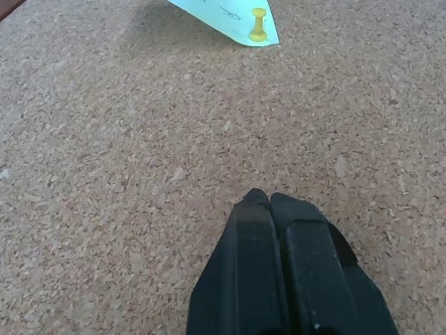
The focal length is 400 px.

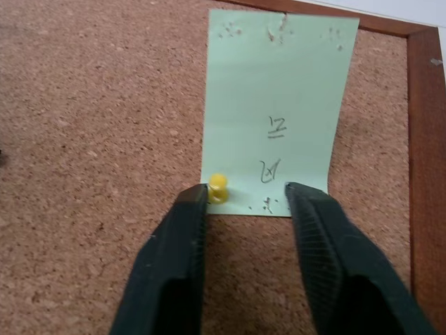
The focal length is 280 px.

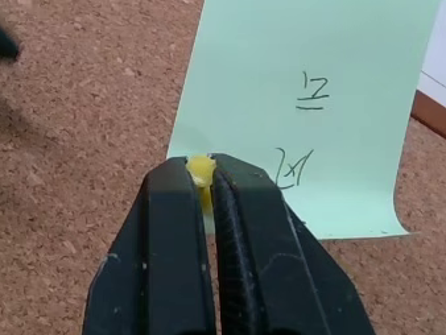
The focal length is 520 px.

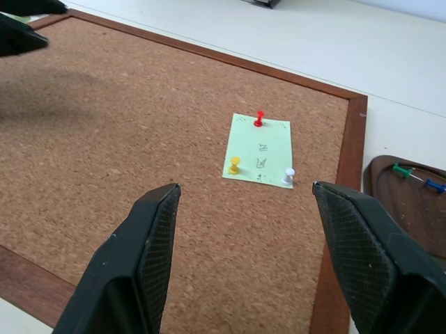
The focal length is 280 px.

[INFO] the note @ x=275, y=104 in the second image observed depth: 97 mm.
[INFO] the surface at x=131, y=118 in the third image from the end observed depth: 129 mm.
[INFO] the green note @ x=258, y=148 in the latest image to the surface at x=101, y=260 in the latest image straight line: 170 mm.
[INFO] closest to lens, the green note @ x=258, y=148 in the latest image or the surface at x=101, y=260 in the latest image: The surface at x=101, y=260 in the latest image.
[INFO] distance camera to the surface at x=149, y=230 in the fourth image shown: 69 mm.
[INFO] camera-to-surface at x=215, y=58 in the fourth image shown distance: 313 mm.
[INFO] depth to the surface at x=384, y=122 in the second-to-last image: 130 mm.
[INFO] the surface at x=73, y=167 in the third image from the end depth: 113 mm.
